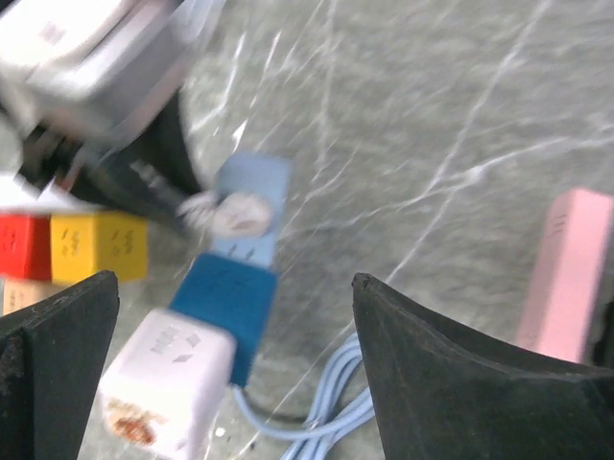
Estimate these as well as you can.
### Suppose the picture is rotated 270 degrees clockwise. Is the white plug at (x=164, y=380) then in the bottom or top half?
bottom

### In the camera image, which way does the gripper travel when it goes straight from the pink adapter over to the white plug: right or left?
left

### With pixel rows counted downward from the top edge, which has the smaller row number, the white plug or the pink adapter?
the pink adapter

### If the robot's rightward approach in the camera view was meant to end in line with the pink adapter, which error did it make, overshot or stopped short?
stopped short

